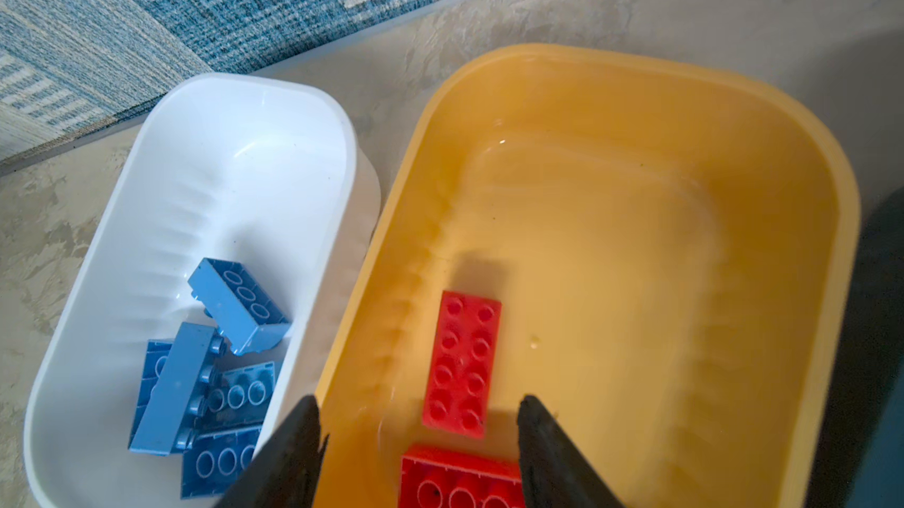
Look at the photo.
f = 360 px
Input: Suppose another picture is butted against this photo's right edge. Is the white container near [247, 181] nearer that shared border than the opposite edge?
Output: No.
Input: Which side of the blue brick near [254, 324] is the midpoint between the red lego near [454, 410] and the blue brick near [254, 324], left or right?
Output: Right.
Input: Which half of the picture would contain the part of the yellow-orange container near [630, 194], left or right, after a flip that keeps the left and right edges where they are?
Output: Right.
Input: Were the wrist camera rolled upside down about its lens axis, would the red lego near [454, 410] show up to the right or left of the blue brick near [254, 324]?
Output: Left.
